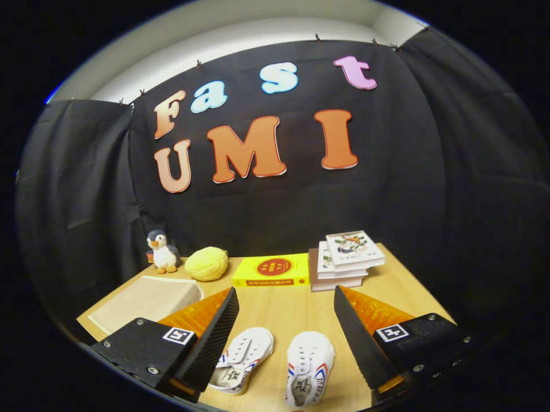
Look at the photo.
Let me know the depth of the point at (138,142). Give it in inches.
38.7 inches
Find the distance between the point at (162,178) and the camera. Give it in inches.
39.2 inches
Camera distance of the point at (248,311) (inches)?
17.1 inches
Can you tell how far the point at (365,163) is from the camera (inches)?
29.5 inches
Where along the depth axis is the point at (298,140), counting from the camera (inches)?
31.1 inches
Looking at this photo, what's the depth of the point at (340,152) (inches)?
30.0 inches
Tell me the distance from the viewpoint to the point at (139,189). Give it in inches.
40.9 inches
